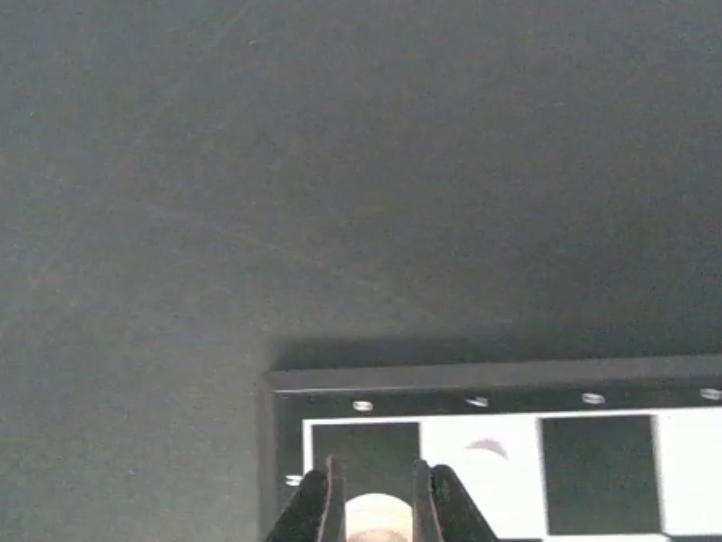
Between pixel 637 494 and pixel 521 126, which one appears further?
pixel 521 126

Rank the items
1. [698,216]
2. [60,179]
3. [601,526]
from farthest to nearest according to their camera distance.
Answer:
[60,179] > [698,216] > [601,526]

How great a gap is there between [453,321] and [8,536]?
0.508 feet

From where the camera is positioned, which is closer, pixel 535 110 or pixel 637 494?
pixel 637 494

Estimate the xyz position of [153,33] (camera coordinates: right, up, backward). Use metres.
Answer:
(-0.072, 0.082, -0.218)

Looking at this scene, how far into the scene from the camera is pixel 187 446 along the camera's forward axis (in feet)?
0.638

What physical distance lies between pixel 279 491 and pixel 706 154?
0.164m

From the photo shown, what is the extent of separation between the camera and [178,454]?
0.194 metres

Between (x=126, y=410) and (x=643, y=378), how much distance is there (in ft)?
0.506

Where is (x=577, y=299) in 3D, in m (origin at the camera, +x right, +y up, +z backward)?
(0.066, -0.009, -0.191)

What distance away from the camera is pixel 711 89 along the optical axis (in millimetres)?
198

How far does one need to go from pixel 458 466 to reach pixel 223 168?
4.67 inches

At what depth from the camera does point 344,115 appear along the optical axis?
0.207 metres

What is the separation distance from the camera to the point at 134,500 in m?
0.193

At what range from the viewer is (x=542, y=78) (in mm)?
203

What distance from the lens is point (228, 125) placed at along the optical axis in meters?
0.210

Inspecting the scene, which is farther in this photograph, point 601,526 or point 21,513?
point 21,513

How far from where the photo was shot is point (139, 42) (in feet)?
0.714

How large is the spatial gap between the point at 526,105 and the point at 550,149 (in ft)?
0.053

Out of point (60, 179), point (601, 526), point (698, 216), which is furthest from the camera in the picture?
point (60, 179)

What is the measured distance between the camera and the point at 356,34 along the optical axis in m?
0.211

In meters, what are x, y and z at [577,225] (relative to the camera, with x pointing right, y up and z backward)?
(0.067, 0.014, -0.195)

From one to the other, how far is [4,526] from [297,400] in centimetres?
10.6
